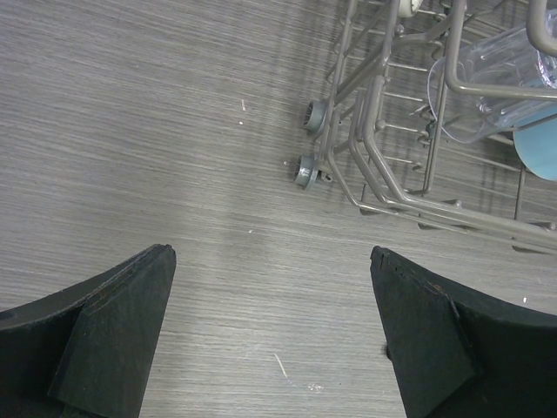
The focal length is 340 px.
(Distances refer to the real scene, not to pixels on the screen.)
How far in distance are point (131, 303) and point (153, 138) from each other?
0.23 metres

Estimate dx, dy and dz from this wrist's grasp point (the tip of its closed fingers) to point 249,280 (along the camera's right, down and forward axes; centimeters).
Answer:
(-2.4, 4.5, 16.0)

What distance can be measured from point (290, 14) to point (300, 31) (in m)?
0.02

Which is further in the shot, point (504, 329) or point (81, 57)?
point (81, 57)

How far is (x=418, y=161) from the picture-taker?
357 millimetres

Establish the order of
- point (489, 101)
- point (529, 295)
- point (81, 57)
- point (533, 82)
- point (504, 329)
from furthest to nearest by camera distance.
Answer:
point (529, 295) → point (81, 57) → point (489, 101) → point (533, 82) → point (504, 329)

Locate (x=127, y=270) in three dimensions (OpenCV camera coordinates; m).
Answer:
(-0.048, 0.019, 0.108)

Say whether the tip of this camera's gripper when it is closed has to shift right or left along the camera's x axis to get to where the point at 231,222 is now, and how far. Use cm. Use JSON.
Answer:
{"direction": "left", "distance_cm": 4.0}

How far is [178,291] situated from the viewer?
0.29 m

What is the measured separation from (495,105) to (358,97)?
0.477ft

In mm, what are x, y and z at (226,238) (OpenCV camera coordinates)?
(-47, 25, 307)

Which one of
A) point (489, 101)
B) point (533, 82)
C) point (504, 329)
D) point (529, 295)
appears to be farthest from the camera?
point (529, 295)

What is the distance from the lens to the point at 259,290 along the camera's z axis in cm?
31.0

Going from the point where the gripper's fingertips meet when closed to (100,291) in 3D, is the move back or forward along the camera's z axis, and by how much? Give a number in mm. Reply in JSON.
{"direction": "back", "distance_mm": 59}

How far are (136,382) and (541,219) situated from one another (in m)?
0.45

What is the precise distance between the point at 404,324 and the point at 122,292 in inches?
3.46

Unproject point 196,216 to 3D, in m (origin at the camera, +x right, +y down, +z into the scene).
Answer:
(-0.074, 0.005, 0.303)

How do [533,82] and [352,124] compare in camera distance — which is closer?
[352,124]

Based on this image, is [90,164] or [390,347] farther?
[90,164]

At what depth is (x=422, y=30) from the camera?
36.1 centimetres

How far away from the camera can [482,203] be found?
37.1 cm

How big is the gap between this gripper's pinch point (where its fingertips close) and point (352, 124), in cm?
9.3

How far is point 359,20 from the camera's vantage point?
1.147 feet

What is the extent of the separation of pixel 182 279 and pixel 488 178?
1.114ft

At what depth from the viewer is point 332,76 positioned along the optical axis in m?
0.34

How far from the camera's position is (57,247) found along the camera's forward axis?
0.28 meters

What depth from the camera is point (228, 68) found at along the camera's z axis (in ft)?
1.05
